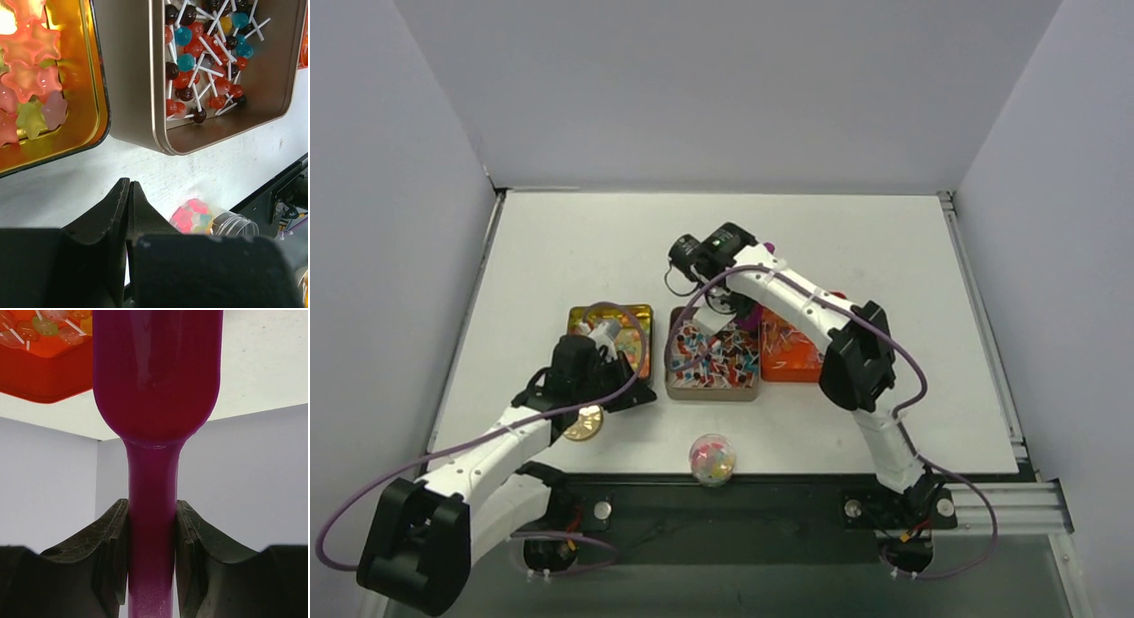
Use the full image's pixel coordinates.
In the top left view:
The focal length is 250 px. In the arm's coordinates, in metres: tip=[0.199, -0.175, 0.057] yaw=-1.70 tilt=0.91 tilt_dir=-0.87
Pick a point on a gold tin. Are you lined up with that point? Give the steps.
Gold tin: pixel (80, 106)
Going straight down, the gripper lands at: (90, 167)
Error right in the image ≈ -0.017 m
Error up in the image ≈ 0.046 m
Image right, in the arm's axes = (cos(yaw), sin(yaw)) = (cos(-1.70), sin(-1.70)) = (-0.129, -0.992)
Image up, in the arm's axes = (-sin(yaw), cos(yaw)) = (0.992, -0.129)
Move = error right × image right + error up × image up = -0.017 × (-0.129, -0.992) + 0.046 × (0.992, -0.129) = (0.048, 0.011) m
Goal = tip + move = (0.199, -0.175) + (0.048, 0.011) = (0.247, -0.164) m
Distance to move = √(0.048² + 0.011²) = 0.049 m
Lined up (within 0.02 m)? 0.049 ≥ 0.02, so no
